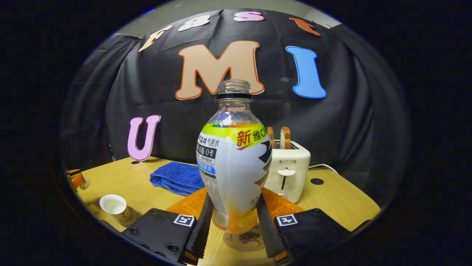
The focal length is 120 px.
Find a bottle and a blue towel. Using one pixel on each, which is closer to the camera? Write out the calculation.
Bottle: at (233, 143), depth ≈ 6.2 cm
Blue towel: at (176, 176), depth ≈ 27.9 cm
Comparison: 6.2 < 27.9
Closer: bottle
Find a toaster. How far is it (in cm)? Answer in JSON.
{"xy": [290, 160], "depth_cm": 18.1}
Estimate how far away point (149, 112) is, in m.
0.465
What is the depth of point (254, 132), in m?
0.068
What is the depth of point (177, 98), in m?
0.429
